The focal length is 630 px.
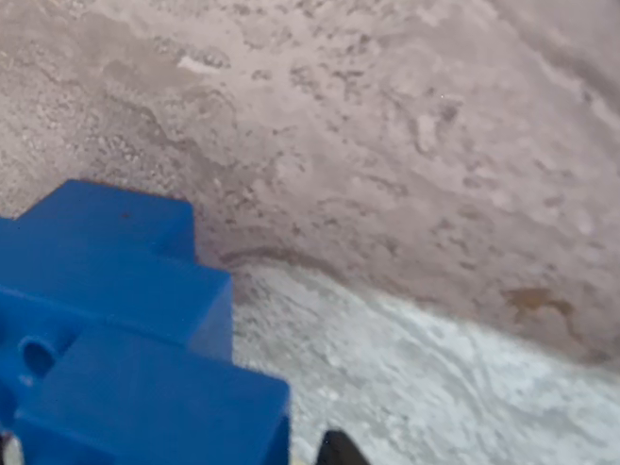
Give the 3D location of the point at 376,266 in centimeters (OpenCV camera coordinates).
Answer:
(1.0, 0.5, 12.4)

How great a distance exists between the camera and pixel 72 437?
0.08 m

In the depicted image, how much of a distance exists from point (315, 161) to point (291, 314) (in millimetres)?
32

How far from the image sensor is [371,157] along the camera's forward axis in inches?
4.51

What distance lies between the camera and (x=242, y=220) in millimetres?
129

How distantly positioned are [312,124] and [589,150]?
0.04 m

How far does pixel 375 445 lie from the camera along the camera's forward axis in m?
0.14

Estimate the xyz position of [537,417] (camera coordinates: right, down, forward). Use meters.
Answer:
(0.036, 0.027, 0.127)

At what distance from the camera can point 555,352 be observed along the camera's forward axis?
12.0 cm

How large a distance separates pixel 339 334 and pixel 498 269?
32 millimetres

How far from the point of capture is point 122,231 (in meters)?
0.12

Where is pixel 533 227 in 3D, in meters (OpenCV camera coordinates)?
(0.033, -0.002, 0.112)

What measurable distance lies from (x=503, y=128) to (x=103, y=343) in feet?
0.22

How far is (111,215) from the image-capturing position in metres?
0.13

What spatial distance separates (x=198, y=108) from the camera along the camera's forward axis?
121 mm

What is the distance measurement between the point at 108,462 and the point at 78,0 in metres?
0.08

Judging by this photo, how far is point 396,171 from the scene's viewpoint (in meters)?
0.11

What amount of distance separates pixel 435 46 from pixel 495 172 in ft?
0.07
